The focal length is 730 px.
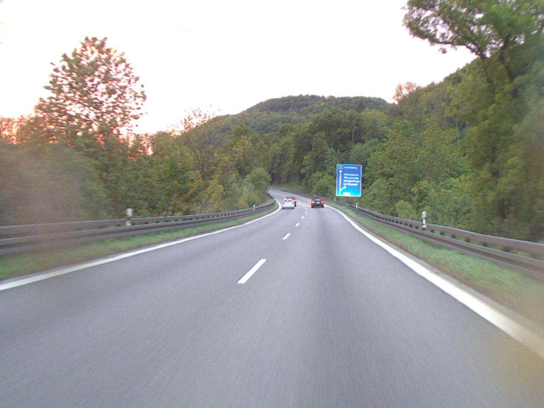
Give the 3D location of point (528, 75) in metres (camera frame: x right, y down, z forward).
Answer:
(11.28, -5.39, 30.96)

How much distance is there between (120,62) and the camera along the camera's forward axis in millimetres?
47017

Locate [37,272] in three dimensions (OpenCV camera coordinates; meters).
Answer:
(-4.85, 1.37, 15.64)

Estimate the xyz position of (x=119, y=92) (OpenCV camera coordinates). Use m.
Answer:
(-9.37, -6.58, 46.11)

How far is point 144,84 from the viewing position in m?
49.0

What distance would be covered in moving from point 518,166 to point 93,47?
90.7 ft

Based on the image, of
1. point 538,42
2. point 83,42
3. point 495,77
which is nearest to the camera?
point 538,42

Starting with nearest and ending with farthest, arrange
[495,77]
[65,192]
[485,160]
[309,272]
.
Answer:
[309,272]
[65,192]
[495,77]
[485,160]

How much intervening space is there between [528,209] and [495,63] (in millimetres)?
10343

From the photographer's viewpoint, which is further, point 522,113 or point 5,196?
point 522,113

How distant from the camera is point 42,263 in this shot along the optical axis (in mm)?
16615

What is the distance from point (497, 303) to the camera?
36.8 feet

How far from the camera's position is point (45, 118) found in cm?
4497

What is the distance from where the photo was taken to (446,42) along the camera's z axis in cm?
3855

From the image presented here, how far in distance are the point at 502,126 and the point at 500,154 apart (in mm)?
1295

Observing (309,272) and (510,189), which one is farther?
(510,189)

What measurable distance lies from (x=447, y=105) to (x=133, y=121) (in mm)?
19916

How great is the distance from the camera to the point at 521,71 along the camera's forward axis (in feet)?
110

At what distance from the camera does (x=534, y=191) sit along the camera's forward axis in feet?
99.5

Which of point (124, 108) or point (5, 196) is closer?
point (5, 196)

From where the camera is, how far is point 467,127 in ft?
116

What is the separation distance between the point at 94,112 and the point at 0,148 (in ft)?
79.9

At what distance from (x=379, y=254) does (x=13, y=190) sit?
479 inches
